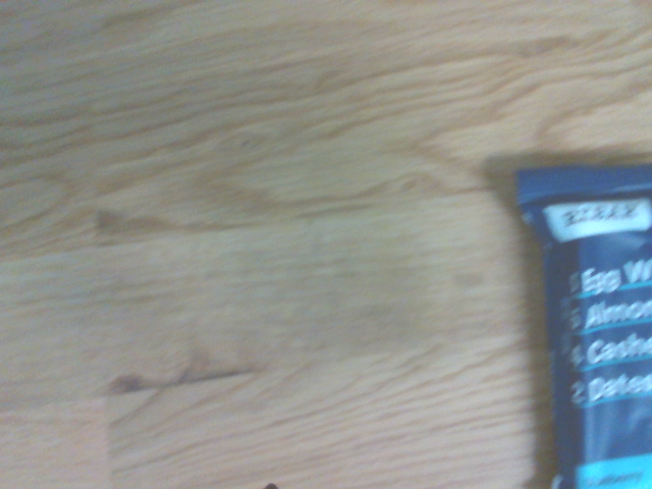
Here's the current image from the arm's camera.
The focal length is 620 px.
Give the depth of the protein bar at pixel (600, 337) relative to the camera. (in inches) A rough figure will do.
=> 8in
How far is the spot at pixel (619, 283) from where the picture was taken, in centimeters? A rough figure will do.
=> 21cm
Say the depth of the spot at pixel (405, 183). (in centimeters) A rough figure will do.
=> 23cm
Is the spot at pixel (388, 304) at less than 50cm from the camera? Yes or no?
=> Yes
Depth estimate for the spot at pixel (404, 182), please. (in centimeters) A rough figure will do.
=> 23cm
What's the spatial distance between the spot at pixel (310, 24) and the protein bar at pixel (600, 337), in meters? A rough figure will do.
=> 0.16m
